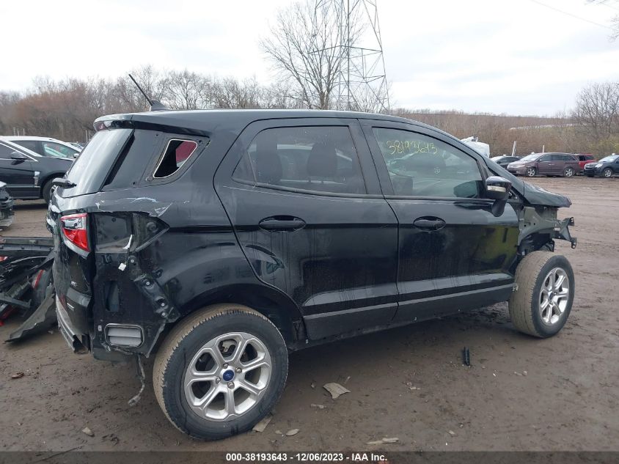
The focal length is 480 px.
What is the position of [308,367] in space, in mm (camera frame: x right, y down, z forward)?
(-8, 1032, 3690)

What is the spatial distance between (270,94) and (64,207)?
34387mm

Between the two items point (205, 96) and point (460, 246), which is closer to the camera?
point (460, 246)

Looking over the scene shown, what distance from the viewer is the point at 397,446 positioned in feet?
8.91

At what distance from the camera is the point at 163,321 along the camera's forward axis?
2.57m

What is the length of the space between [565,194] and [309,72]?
69.8ft

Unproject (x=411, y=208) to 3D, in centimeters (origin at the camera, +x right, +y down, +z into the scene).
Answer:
(70, -16, 335)

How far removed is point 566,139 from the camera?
151ft

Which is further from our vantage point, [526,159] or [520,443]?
[526,159]

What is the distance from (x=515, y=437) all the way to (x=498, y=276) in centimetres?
144

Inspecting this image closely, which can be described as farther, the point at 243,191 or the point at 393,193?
the point at 393,193

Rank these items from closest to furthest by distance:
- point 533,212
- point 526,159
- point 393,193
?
point 393,193, point 533,212, point 526,159

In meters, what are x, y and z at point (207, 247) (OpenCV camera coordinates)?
(-0.56, 0.08, 2.64)

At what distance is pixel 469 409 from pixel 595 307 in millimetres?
2751

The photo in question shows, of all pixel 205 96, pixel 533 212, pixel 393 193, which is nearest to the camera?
pixel 393 193

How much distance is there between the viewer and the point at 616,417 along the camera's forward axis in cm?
299

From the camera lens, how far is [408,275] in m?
3.38

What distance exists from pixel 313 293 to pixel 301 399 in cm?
77

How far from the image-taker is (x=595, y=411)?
3.06 meters

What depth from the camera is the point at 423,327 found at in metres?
4.45

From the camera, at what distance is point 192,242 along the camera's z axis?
260 centimetres

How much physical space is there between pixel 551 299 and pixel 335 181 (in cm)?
240

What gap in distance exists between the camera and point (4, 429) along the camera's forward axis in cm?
285
